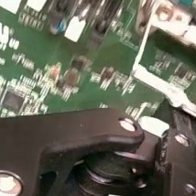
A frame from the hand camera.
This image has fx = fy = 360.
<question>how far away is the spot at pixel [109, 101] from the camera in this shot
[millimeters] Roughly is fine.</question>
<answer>214 millimetres</answer>
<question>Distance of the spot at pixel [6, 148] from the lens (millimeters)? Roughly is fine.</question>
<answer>81 millimetres</answer>
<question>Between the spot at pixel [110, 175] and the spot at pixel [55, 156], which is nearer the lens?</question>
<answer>The spot at pixel [55, 156]</answer>
